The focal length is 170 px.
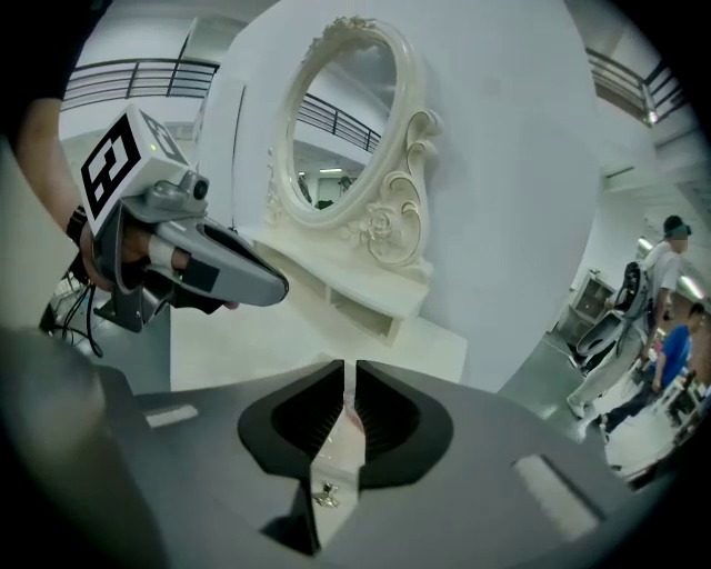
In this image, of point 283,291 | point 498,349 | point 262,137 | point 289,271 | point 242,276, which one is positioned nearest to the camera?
point 242,276

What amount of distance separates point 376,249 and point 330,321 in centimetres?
18.4

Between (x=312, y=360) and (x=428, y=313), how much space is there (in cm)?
27.8

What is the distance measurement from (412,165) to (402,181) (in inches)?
1.46

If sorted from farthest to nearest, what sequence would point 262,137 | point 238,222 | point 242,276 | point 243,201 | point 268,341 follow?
point 238,222
point 243,201
point 262,137
point 268,341
point 242,276

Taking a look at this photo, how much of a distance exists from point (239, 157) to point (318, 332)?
4.173 feet

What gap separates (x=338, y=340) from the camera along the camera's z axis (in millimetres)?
288

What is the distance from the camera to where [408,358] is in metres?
0.266

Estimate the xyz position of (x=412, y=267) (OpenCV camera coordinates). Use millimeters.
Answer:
(119, -26, 326)

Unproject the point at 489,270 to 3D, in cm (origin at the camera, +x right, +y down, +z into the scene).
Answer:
(27.0, -1.9, 28.0)

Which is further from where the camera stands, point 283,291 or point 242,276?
point 283,291

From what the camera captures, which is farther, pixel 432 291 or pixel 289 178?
pixel 289 178

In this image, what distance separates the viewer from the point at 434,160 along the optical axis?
283 mm

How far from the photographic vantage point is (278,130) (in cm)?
47.2

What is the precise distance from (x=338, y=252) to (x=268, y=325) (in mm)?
249

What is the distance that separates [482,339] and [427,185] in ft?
1.181

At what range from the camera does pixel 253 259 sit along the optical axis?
0.451 feet

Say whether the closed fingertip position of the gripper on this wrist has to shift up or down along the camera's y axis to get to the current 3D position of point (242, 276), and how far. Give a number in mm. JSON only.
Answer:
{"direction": "up", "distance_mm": 56}

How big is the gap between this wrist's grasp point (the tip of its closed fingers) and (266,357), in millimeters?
194

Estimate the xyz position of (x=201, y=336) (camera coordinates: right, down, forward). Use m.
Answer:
(-0.275, 0.102, 0.235)

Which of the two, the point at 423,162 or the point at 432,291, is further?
the point at 432,291

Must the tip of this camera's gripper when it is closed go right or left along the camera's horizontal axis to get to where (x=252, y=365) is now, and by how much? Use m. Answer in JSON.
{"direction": "left", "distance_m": 0.145}

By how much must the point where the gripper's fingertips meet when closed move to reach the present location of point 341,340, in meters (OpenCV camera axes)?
(-0.014, 0.055, 0.182)

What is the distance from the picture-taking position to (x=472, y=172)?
0.250 m

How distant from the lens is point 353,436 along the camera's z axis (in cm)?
14.6

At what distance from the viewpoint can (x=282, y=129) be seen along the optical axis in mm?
472

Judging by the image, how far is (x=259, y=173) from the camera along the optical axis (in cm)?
70.2
